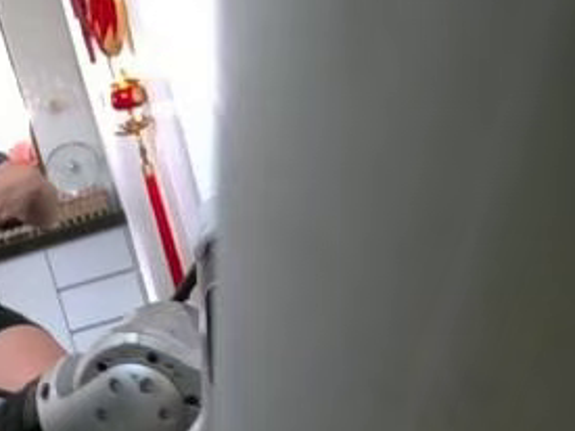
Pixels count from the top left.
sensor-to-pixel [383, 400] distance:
58 mm
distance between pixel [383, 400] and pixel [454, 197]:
18 mm
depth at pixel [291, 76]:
51 mm
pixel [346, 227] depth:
51 mm
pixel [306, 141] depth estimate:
51 mm
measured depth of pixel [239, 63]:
55 mm
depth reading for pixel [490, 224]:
47 mm
